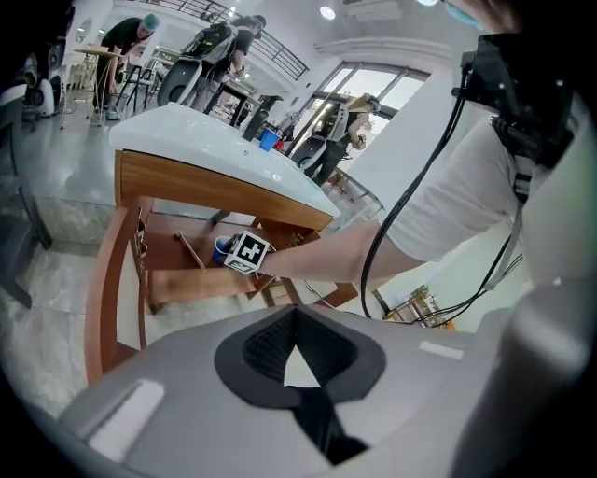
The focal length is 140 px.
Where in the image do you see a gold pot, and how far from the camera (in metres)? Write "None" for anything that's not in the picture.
None
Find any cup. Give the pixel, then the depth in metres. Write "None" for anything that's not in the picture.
(221, 251), 0.4 meters
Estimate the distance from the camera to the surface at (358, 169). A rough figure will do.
2.3 meters.
